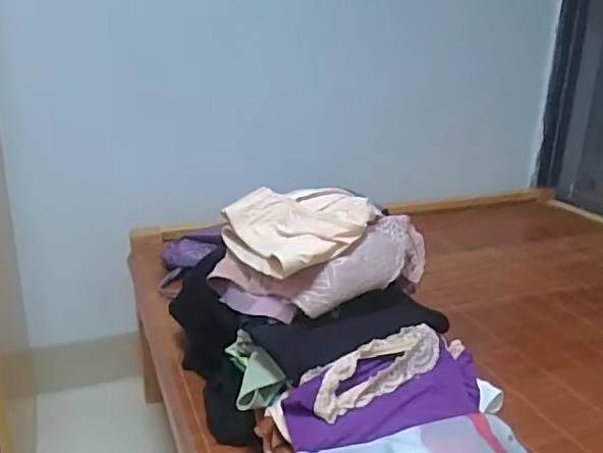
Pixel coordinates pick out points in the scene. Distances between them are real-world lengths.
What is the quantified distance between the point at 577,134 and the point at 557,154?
12.6cm

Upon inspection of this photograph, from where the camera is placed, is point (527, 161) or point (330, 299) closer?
point (330, 299)

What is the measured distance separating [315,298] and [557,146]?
178.3 centimetres

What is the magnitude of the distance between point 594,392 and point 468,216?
38.64 inches

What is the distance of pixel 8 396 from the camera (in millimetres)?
1522

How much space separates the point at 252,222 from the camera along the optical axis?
0.78m

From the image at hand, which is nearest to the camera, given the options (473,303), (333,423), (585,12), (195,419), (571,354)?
(333,423)

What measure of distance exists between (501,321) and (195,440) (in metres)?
0.63

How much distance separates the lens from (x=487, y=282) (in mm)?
1220

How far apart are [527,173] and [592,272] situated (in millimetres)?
961

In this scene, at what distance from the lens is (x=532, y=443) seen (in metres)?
0.72

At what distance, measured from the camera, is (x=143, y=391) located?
4.938 feet

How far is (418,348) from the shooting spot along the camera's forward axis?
2.018 ft

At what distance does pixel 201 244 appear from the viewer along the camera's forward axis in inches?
45.45

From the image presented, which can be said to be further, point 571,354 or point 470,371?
point 571,354

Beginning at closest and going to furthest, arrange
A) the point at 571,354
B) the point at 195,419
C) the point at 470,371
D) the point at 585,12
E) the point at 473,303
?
the point at 470,371 < the point at 195,419 < the point at 571,354 < the point at 473,303 < the point at 585,12

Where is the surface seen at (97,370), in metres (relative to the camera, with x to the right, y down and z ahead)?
(-0.549, 0.388, 1.522)

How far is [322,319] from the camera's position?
0.67 metres

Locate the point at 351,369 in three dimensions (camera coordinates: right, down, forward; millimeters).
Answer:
(53, 150, 596)

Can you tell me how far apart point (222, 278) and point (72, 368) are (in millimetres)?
959

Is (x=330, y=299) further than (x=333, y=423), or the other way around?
(x=330, y=299)

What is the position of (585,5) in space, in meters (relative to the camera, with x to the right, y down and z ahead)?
(1.023, -0.795, 2.061)

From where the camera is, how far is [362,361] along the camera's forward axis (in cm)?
60.9
